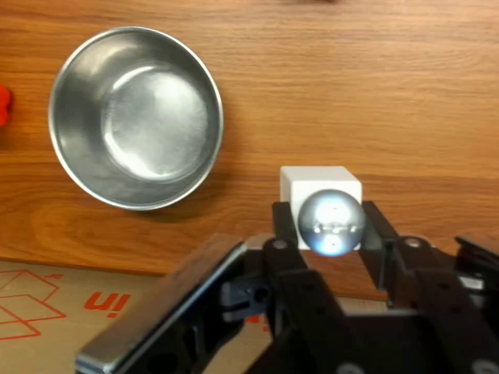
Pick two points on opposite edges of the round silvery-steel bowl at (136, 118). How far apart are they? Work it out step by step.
Real size ≈ 11.9 cm
Opposite edges: (105, 204), (165, 34)
Size in the image = √((165 - 105)² + (204 - 34)²) = 180 px
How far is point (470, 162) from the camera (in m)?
0.277
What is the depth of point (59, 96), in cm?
25.7
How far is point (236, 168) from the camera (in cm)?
29.5
